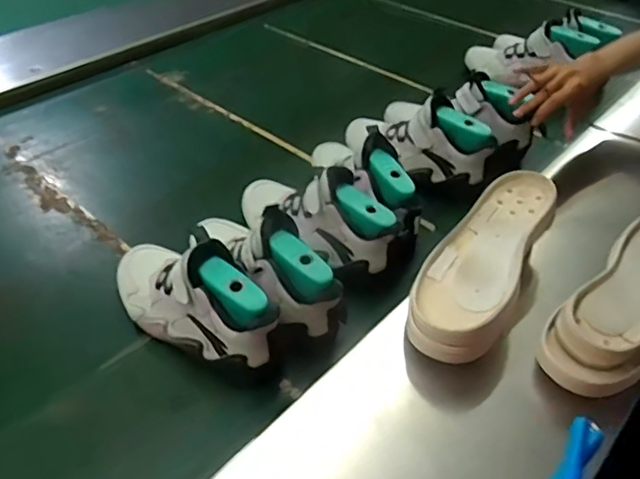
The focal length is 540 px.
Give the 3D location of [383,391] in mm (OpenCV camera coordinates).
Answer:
(60, 144, 512)

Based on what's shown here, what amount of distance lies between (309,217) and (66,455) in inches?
13.49

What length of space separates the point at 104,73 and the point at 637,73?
1.013m

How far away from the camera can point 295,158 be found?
0.831m

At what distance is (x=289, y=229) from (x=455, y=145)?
0.303m

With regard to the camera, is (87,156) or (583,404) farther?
(87,156)

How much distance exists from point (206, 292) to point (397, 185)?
0.257 meters

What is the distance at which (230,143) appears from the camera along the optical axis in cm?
87.1

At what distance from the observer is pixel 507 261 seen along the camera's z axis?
0.566m

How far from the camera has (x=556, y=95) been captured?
27.17 inches

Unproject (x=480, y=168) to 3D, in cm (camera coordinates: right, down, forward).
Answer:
(21.5, -9.6, 73.0)

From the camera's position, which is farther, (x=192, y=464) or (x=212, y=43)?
(x=212, y=43)

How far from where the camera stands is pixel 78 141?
87.2 cm

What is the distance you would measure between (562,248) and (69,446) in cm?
72.4

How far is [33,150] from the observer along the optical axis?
84.3cm

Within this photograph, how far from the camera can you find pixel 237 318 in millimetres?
497

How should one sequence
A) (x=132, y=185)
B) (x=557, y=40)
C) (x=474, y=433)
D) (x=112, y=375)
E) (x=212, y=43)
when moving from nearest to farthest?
(x=474, y=433)
(x=112, y=375)
(x=132, y=185)
(x=557, y=40)
(x=212, y=43)

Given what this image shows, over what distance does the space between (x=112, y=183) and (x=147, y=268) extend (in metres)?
0.259

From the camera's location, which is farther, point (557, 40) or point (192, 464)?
point (557, 40)

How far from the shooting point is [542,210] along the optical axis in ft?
1.965

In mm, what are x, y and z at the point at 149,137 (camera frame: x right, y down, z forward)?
(-280, -169, 891)

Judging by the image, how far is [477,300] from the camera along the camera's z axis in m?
0.536

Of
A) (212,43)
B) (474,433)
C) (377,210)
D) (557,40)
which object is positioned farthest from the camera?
(212,43)
